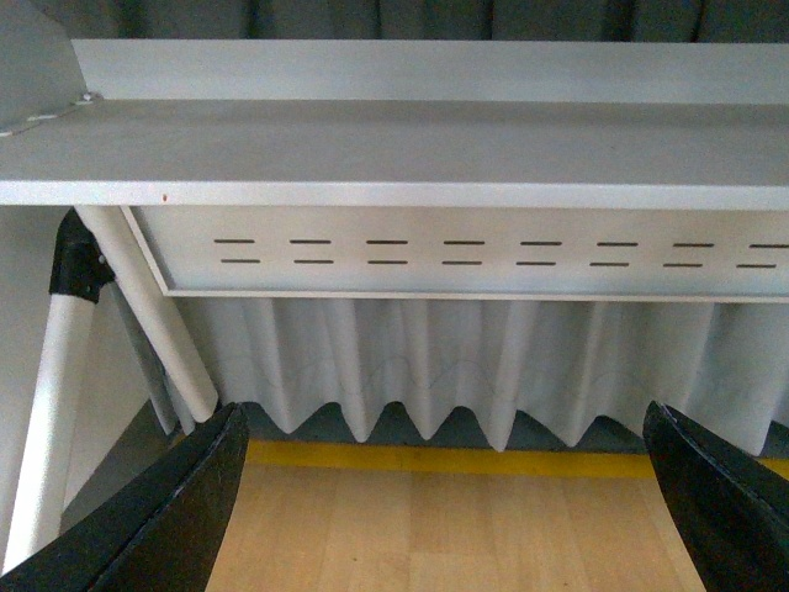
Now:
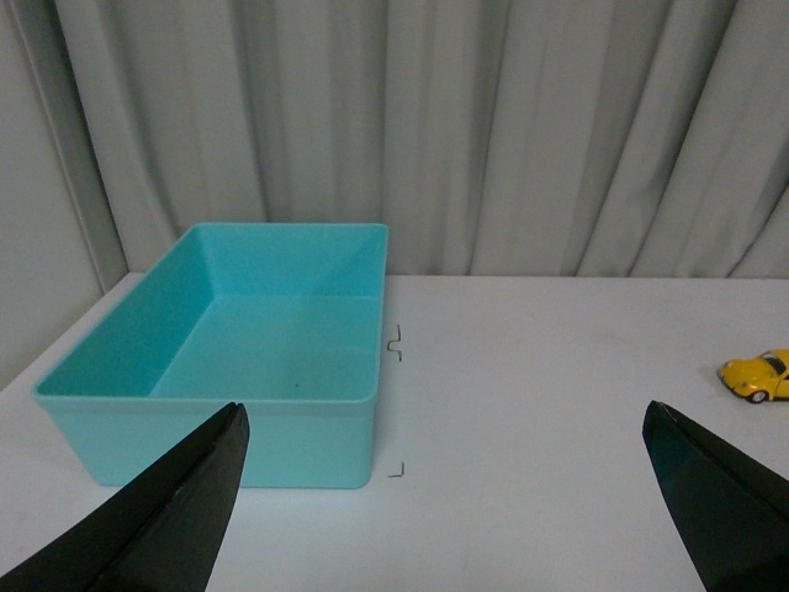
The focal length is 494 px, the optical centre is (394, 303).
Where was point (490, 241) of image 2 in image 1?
hidden
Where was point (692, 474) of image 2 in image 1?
on the gripper
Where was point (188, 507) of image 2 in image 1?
on the gripper
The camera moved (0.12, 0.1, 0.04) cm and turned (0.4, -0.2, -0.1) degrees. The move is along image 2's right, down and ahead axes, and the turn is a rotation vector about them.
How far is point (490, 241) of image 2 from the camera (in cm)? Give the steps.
In image 1: hidden, so can't triangulate
Depth by eye ≈ 64.4 cm
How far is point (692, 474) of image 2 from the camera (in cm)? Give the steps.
In image 1: it moves with the camera, so can't triangulate
Depth by eye ≈ 8.6 cm
